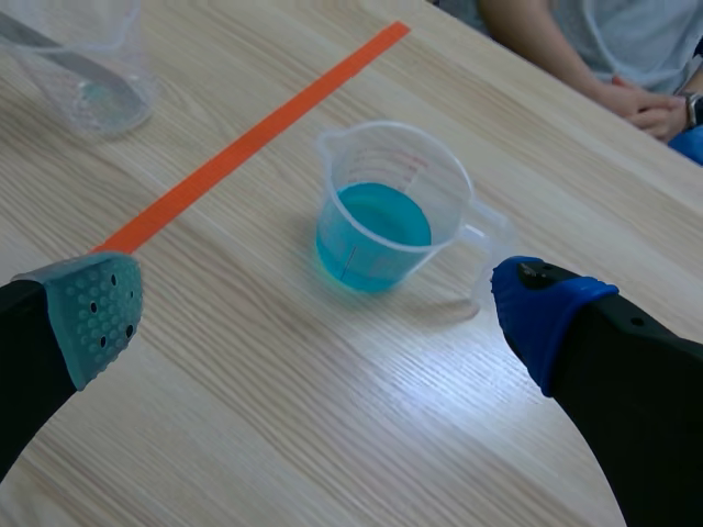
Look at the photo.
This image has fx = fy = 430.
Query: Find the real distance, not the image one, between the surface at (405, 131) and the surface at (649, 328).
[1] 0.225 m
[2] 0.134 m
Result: [1] 0.225 m
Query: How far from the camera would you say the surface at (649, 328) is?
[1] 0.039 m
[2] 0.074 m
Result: [2] 0.074 m
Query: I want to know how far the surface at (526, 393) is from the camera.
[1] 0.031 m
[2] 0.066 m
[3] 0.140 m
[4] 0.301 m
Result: [4] 0.301 m
